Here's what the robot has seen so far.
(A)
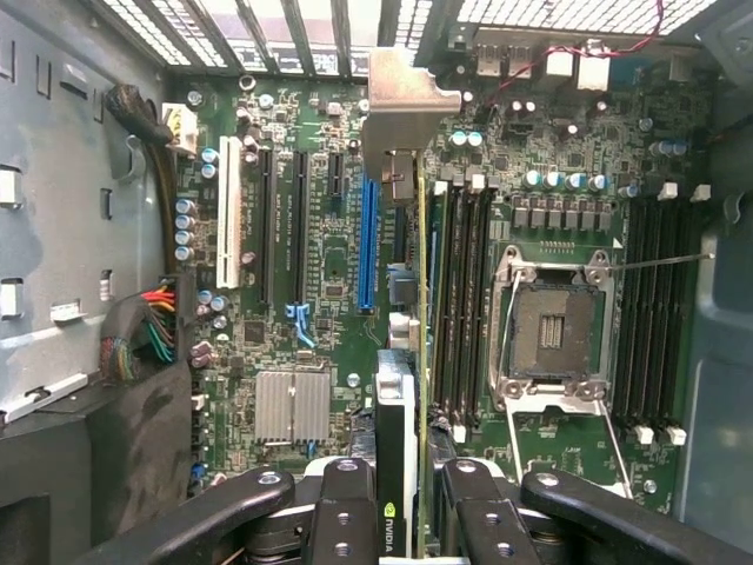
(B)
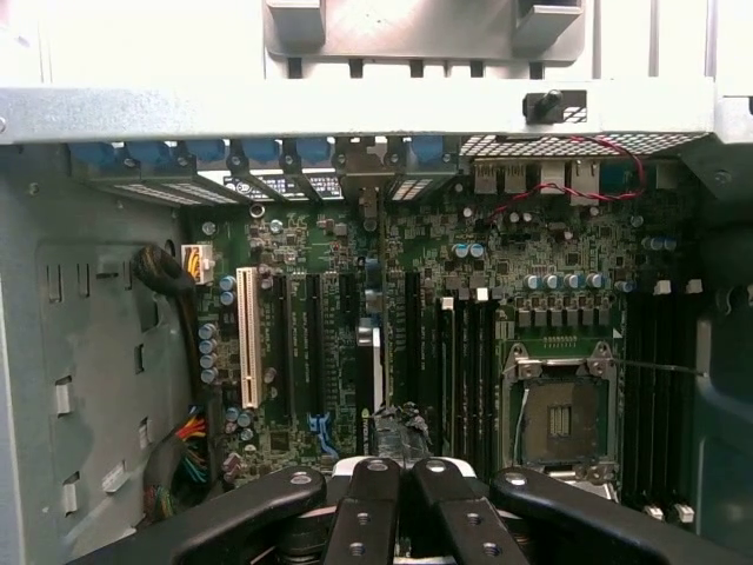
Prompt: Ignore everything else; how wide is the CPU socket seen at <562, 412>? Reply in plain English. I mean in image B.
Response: About 0.076 m across.

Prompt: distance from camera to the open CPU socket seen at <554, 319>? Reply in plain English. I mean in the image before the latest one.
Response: 0.285 m or so.

